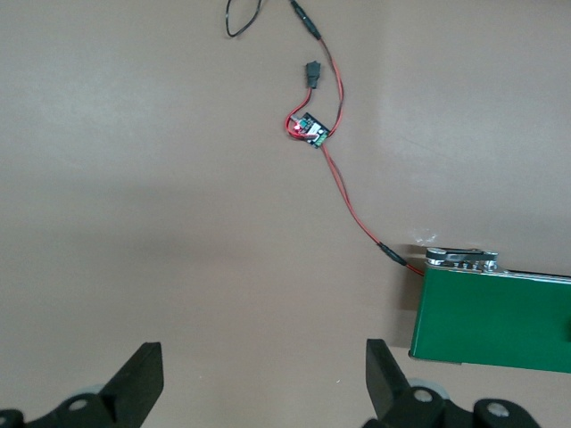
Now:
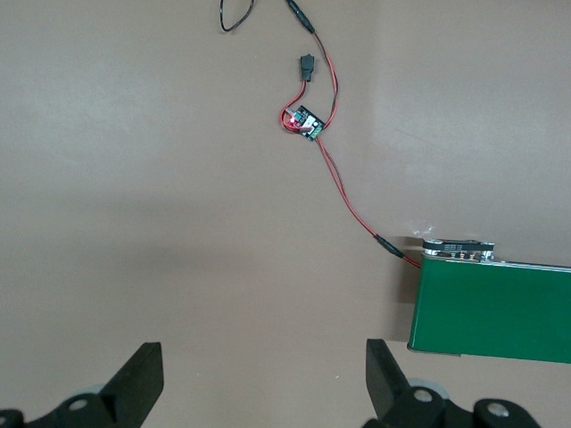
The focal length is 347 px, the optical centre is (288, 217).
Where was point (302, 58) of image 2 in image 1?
[307, 65]
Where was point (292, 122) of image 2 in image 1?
[297, 129]
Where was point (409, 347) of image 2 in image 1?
[410, 354]
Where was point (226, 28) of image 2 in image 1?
[231, 34]
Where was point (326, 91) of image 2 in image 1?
[332, 98]
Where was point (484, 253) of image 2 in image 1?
[487, 263]
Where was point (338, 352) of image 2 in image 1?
[340, 358]
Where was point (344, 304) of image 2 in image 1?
[347, 310]
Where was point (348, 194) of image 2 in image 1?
[352, 202]
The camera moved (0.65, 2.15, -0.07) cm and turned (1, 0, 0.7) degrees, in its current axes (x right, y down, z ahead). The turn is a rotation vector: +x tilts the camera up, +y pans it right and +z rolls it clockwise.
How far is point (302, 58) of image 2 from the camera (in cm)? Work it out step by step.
In image 1: (307, 65)
Lens distortion: small
Corrected for the turn = (307, 65) rotated by (-1, 0, -0.7) degrees = (305, 72)
Shift in y = 72 − 58 = 14 px
Pixels from centre = 72 − 217 = -145 px
Depth = (focal length × move down − pixels from centre × move ahead) / shift = (347 × 2.15 − (-145) × (-0.07)) / 14 = (746.05 − 10.15) / 14 = 735.9 / 14 = 52.6 cm
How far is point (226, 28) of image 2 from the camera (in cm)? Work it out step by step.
In image 1: (231, 34)
Lens distortion: small
Corrected for the turn = (231, 34) rotated by (-1, 0, -0.7) degrees = (229, 42)
Shift in y = 42 − 28 = 14 px
Pixels from centre = 42 − 217 = -175 px
Depth = (focal length × move down − pixels from centre × move ahead) / shift = (347 × 2.15 − (-175) × (-0.07)) / 14 = (746.05 − 12.25) / 14 = 733.8 / 14 = 52.4 cm
